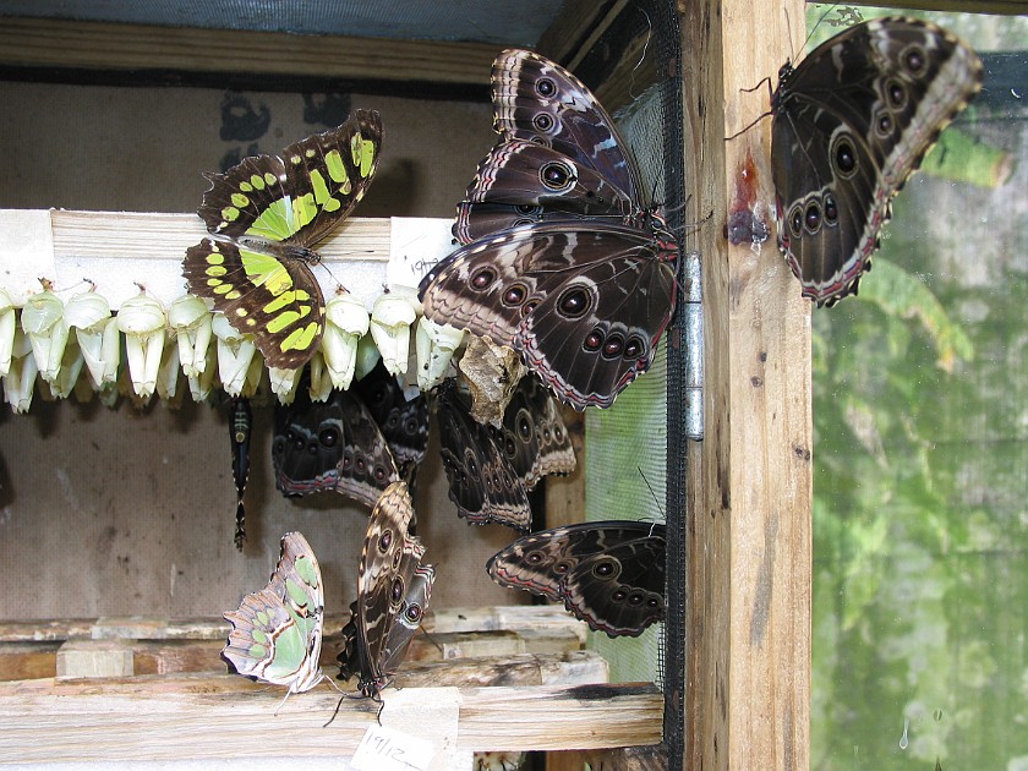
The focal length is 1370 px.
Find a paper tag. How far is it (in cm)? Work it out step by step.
Pixel: (416, 247)
Edges: (387, 283), (441, 219)
Size in the image = sqrt((441 - 387)^2 + (283 - 219)^2) = 84 px
True size: about 2.5 cm
Depth = focal length * true size / size in the image = 1370 * 2.5 / 84 = 40.8 cm
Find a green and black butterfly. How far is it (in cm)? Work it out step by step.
Pixel: (280, 235)
Edges: (236, 328), (356, 110)
Size in the image = sqrt((356 - 236)^2 + (328 - 110)^2) = 249 px
True size: about 7.4 cm
Depth = focal length * true size / size in the image = 1370 * 7.4 / 249 = 40.7 cm
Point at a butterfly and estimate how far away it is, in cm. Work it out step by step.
Pixel: (558, 241)
Edges: (524, 50), (585, 405)
Size in the image = sqrt((585 - 524)^2 + (405 - 50)^2) = 360 px
True size: about 10.2 cm
Depth = focal length * true size / size in the image = 1370 * 10.2 / 360 = 38.8 cm
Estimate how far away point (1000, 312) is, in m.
0.444
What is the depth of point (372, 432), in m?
0.490
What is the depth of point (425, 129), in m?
0.551
